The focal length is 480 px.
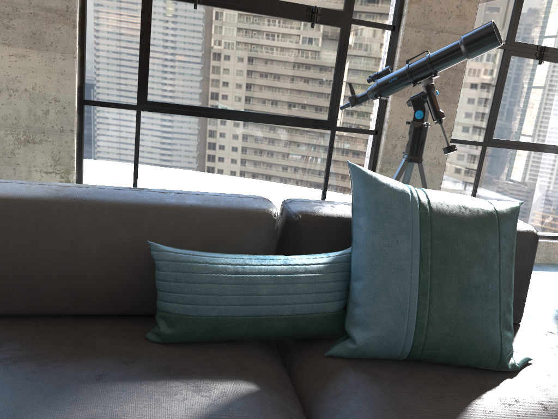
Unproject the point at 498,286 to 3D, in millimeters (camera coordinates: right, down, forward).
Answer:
(559, 195, 1228)

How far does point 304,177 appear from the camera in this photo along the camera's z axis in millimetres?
3010

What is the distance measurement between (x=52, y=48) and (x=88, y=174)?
67 centimetres

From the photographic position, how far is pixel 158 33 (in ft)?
8.51

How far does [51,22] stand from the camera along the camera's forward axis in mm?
2401

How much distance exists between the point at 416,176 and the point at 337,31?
40.6 inches

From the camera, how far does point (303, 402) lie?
3.65 feet

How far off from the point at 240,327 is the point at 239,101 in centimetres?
187

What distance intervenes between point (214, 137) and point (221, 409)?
2.05 metres

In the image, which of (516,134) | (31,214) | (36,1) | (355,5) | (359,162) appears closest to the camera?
(31,214)

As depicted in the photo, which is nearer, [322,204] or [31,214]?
[31,214]

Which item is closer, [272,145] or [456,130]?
[272,145]

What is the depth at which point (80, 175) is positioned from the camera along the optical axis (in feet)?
8.75

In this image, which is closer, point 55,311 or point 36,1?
point 55,311

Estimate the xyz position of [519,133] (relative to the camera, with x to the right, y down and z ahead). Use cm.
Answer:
(164, -52, 330)

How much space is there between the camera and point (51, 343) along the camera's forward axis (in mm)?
1115

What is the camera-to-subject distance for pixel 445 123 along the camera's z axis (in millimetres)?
3064

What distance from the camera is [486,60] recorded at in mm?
3095

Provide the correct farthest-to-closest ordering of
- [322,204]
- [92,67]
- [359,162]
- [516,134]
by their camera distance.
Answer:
[516,134]
[359,162]
[92,67]
[322,204]

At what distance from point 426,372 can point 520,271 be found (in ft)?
1.85

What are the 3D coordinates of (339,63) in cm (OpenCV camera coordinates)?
(36, -86, 286)

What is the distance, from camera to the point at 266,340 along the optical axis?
51.5 inches

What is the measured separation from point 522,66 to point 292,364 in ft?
9.24
